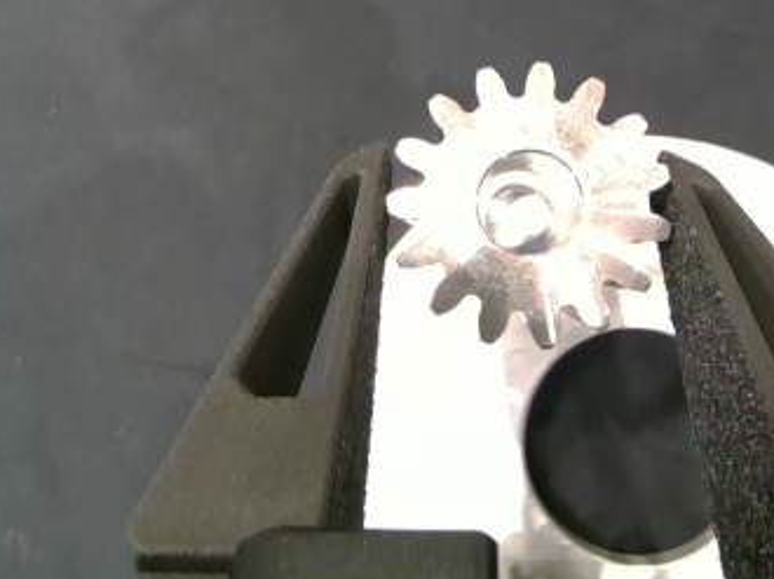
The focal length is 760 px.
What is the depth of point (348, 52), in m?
0.19
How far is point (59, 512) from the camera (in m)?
0.18
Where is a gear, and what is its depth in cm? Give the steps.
Location: (538, 228)
Endpoints: (388, 205), (648, 205)
Apparent span = 648 - 388 = 260 px
True span ~ 3.6 cm
Depth = focal length * true span / apparent span = 760 * 3.6 / 260 = 10.5 cm
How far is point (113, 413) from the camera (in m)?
0.18
